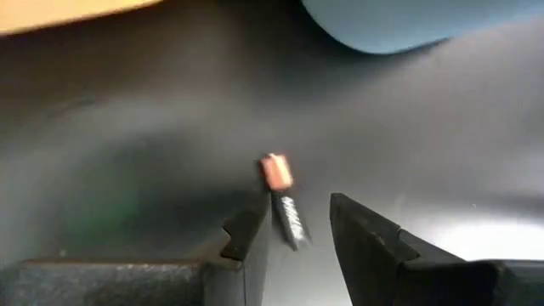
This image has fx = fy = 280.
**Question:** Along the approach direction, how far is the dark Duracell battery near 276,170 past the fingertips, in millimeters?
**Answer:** 36 millimeters

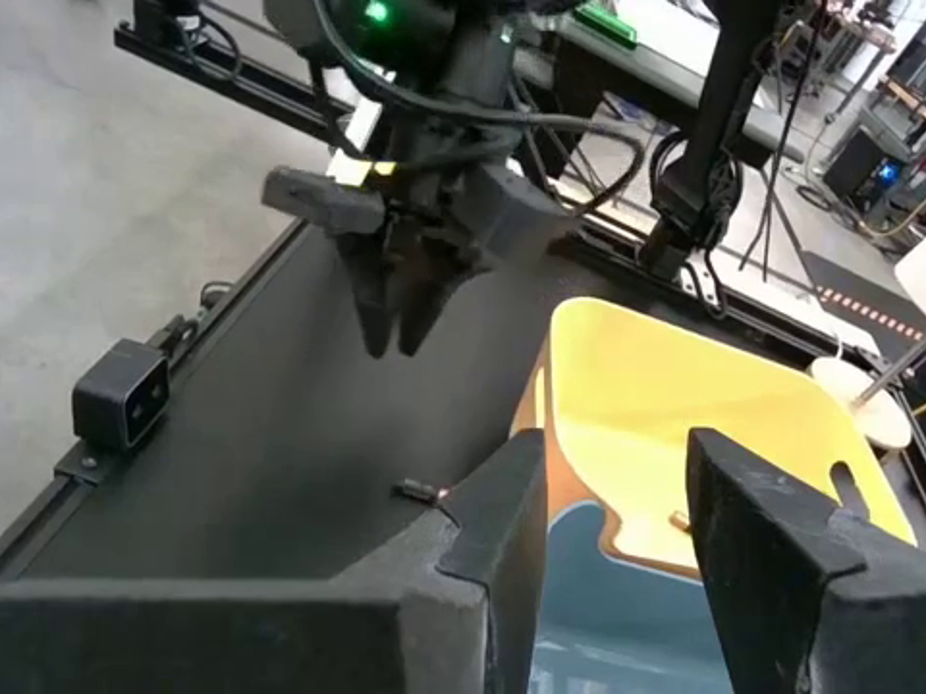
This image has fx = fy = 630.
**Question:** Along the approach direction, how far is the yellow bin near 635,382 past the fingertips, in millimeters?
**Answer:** 382 millimeters

